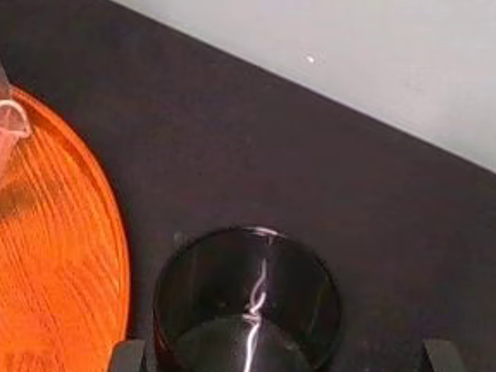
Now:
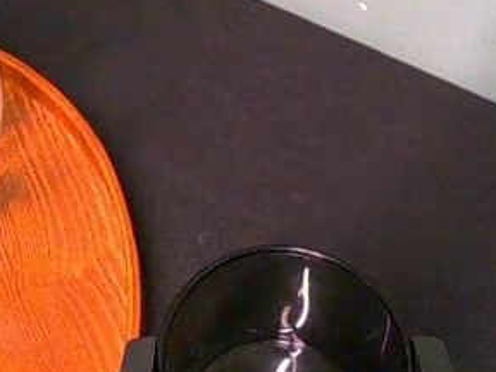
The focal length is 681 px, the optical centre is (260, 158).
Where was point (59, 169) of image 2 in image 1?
[59, 181]
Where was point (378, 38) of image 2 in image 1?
[324, 85]
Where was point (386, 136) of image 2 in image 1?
[329, 162]
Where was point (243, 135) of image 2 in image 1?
[212, 158]
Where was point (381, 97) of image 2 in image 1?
[326, 131]
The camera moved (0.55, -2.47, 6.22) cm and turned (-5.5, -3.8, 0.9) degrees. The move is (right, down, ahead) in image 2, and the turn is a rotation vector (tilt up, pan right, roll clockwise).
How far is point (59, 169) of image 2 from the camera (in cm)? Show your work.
Match in image 1: (59, 181)
Lens distortion: small
Corrected for the turn = (59, 181) rotated by (5.5, 3.8, -0.9) degrees = (107, 118)
Disparity in y = 118 − 169 = -51 px
Pixels from centre = 118 − 158 = -40 px
Depth = (focal length × move down − pixels from centre × move ahead) ÷ disparity = (681 × (-2.47) − (-40) × 6.22) ÷ (-51) = (-1682.07 − (-248.8)) ÷ (-51) = -1433.27 ÷ (-51) = 28.1 cm
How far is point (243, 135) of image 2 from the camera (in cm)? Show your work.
Match in image 1: (212, 158)
Lens distortion: small
Corrected for the turn = (212, 158) rotated by (5.5, 3.8, -0.9) degrees = (257, 93)
Disparity in y = 93 − 135 = -42 px
Pixels from centre = 93 − 158 = -65 px
Depth = (focal length × move down − pixels from centre × move ahead) ÷ disparity = (681 × (-2.47) − (-65) × 6.22) ÷ (-42) = (-1682.07 − (-404.3)) ÷ (-42) = -1277.77 ÷ (-42) = 30.4 cm
